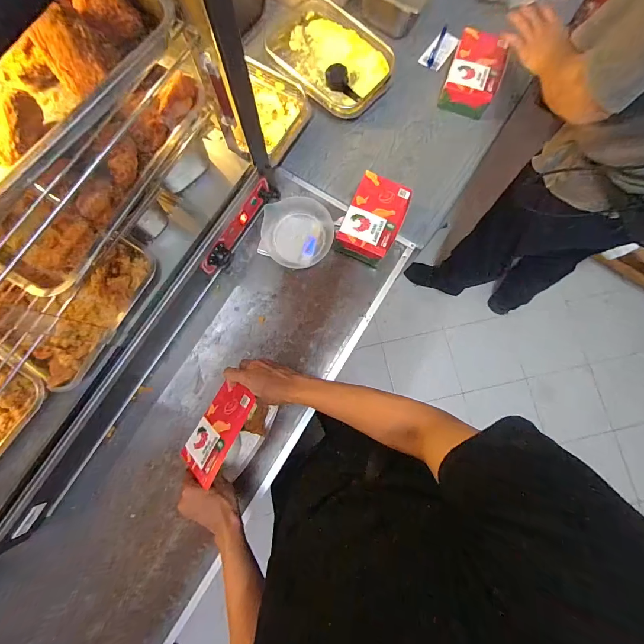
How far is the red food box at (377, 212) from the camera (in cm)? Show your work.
Endpoints: (392, 180), (353, 256)
Physical span ≈ 19.0 cm
Span in pixels = √((392 - 353)² + (256 - 180)²) = 85 px
Focal length ≈ 340 px
Depth = focal length · physical span / span in pixels = 340 · 19.0 / 85 = 76.0 cm
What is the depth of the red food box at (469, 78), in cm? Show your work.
Endpoints: (490, 33), (461, 114)
Physical span ≈ 20.8 cm
Span in pixels = √((490 - 461)² + (114 - 33)²) = 86 px
Depth = focal length · physical span / span in pixels = 340 · 20.8 / 86 = 82.2 cm
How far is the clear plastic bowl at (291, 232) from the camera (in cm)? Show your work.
Endpoints: (260, 232), (335, 232)
Physical span ≈ 16.8 cm
Span in pixels = 335 - 260 = 75 px
Depth = focal length · physical span / span in pixels = 340 · 16.8 / 75 = 76.2 cm
